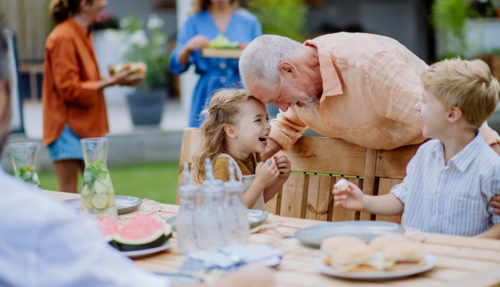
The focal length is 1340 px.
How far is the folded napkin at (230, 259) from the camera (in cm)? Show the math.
Endpoints: (182, 263), (282, 251)
Physical size: about 24.3 cm
Size in the image = sqrt((282 - 182)^2 + (263 - 251)^2) = 101 px
Distance from the camera = focal length * physical size / size in the image = 1340 * 24.3 / 101 = 322.4 cm
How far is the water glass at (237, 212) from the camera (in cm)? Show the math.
Endpoints: (231, 181), (241, 243)
Physical size: about 15.4 cm
Size in the image = sqrt((241 - 231)^2 + (243 - 181)^2) = 63 px
Distance from the camera = focal length * physical size / size in the image = 1340 * 15.4 / 63 = 327.6 cm
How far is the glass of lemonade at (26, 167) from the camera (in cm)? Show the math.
Endpoints: (34, 142), (37, 186)
Physical size: about 11.9 cm
Size in the image = sqrt((37 - 34)^2 + (186 - 142)^2) = 44 px
Distance from the camera = focal length * physical size / size in the image = 1340 * 11.9 / 44 = 362.4 cm
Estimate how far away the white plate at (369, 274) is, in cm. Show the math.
Endpoints: (316, 268), (436, 263)
Physical size: about 28.2 cm
Size in the image = sqrt((436 - 316)^2 + (268 - 263)^2) = 120 px
Distance from the camera = focal length * physical size / size in the image = 1340 * 28.2 / 120 = 314.9 cm
